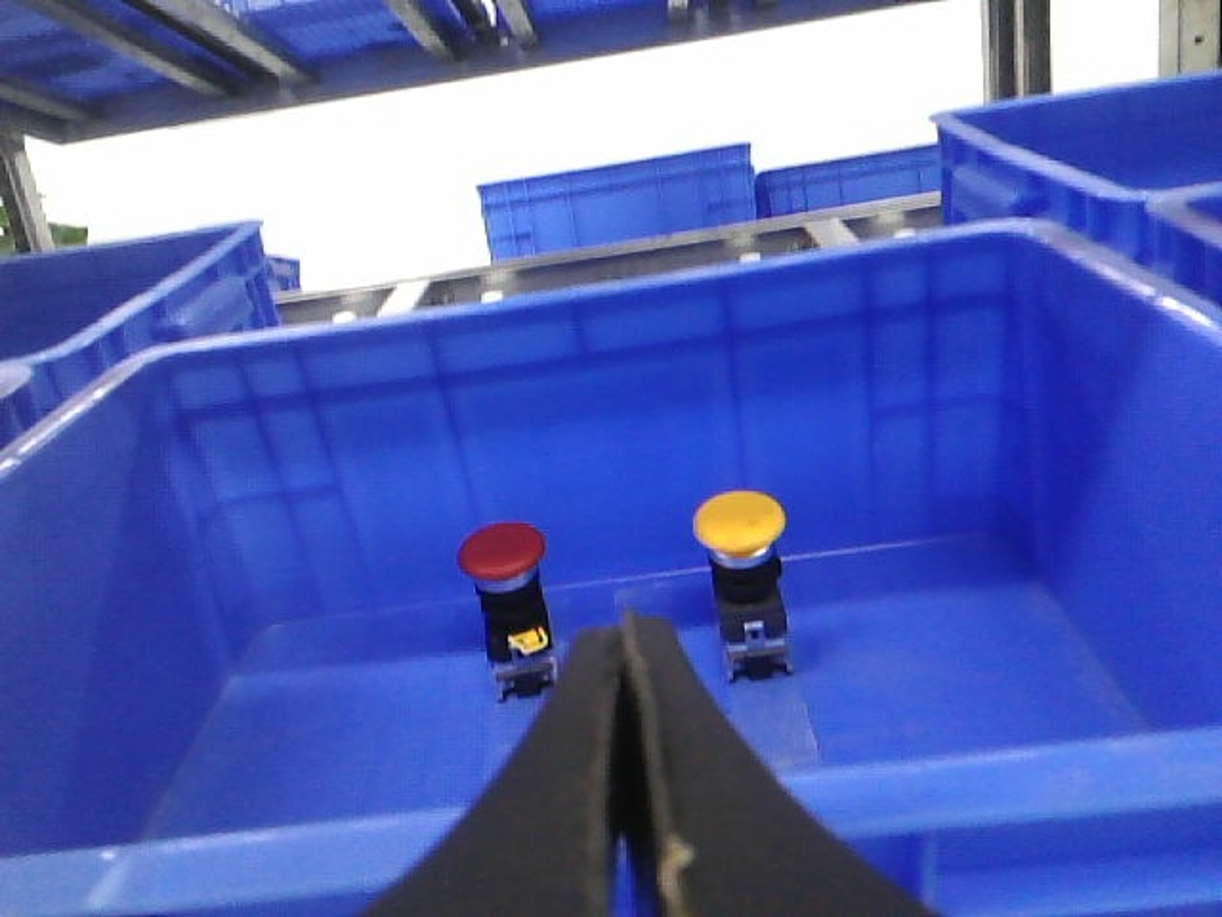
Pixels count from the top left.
> Would moving the yellow button at x=736, y=524 a bit to the right, as the camera sees it, bring it sideways closer to the dark red button at x=506, y=549?
No.
> If someone looked at this image through the back of the sheet, on which side of the yellow button at x=736, y=524 would they see the dark red button at x=506, y=549, left or right?
Right.
